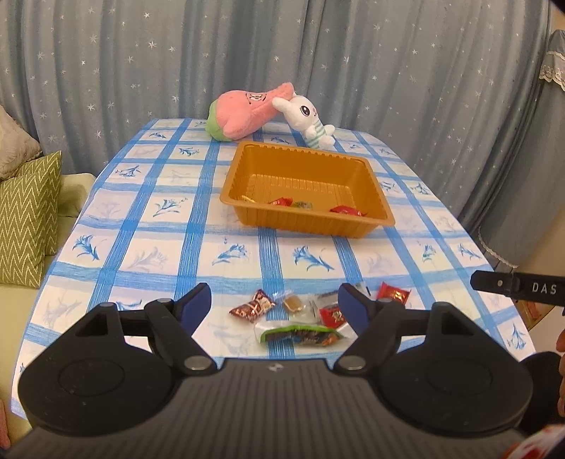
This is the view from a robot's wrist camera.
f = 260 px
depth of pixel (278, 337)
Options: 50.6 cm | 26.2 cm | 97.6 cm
26.2 cm
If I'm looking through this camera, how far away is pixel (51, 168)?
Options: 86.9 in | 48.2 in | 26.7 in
26.7 in
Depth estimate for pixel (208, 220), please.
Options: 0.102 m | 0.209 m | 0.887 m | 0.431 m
0.431 m
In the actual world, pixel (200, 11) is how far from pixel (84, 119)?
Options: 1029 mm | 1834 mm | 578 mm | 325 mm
578 mm
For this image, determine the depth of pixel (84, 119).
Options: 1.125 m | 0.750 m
0.750 m
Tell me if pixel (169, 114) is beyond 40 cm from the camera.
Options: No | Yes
Yes
